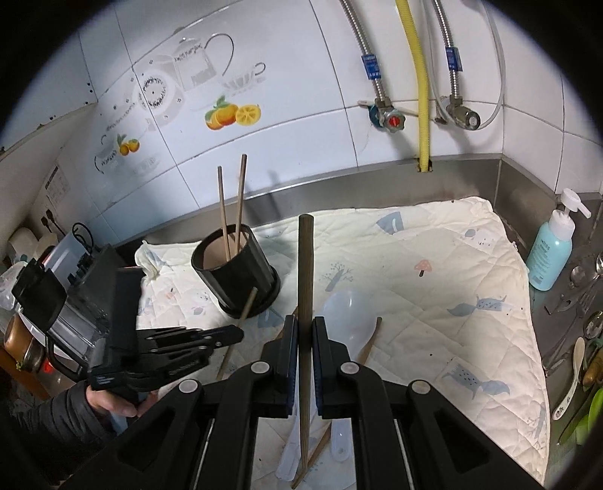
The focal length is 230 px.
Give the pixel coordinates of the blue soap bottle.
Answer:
(547, 253)

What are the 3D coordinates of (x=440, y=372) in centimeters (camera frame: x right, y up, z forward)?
(15.5, -12.7, 20.4)

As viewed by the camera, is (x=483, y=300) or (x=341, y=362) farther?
(x=483, y=300)

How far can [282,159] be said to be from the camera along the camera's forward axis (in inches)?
14.81

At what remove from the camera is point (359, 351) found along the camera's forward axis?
0.260 m

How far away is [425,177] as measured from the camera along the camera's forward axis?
35.2 cm

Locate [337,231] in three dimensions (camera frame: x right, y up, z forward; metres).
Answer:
(0.061, 0.050, 0.403)

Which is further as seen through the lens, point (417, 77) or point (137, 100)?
point (137, 100)

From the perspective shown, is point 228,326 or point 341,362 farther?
point 228,326

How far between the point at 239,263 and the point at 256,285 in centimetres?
5.0

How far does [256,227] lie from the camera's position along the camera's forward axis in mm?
444

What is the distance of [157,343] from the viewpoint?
204 millimetres

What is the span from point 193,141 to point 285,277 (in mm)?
302

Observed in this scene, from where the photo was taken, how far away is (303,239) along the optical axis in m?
0.118

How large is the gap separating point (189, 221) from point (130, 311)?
333mm

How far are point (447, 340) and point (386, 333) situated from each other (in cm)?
8.0

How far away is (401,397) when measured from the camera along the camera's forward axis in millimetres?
66

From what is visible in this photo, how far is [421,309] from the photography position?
0.892ft
